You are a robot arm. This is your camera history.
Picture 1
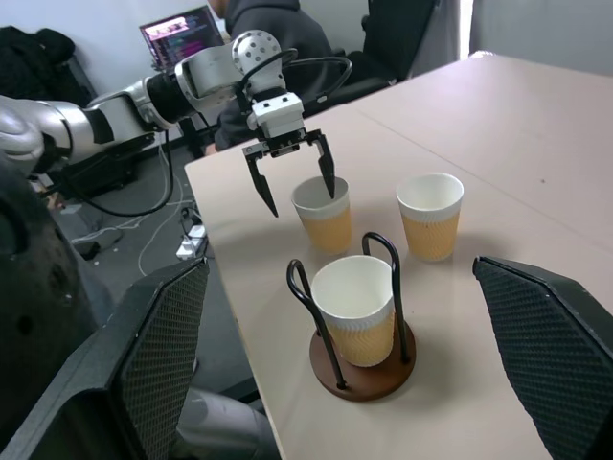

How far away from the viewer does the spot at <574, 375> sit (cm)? 6.6cm.
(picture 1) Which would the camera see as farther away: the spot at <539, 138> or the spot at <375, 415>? The spot at <539, 138>.
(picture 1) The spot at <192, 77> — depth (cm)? 44.1cm.
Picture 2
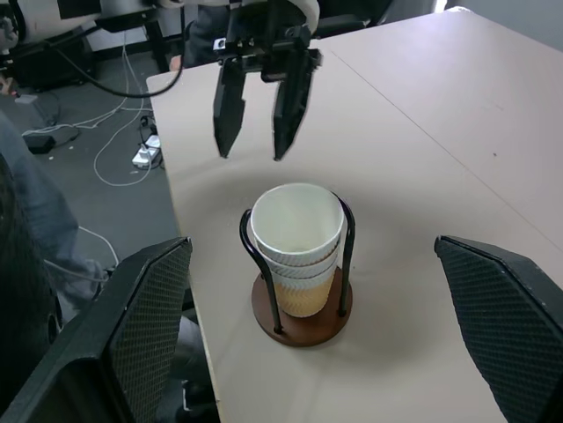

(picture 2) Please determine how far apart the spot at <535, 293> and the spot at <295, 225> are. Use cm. 22.5cm.
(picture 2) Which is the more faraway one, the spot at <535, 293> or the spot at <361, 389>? The spot at <361, 389>.
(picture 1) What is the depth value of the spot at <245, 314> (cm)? 43.8cm.
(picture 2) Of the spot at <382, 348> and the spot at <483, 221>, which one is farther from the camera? The spot at <483, 221>.
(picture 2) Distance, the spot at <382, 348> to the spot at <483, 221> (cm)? 20.5cm.
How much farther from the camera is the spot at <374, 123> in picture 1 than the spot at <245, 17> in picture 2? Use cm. 50.4cm.
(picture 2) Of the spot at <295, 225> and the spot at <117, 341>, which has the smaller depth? The spot at <117, 341>.
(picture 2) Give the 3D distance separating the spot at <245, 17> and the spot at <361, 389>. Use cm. 31.1cm.
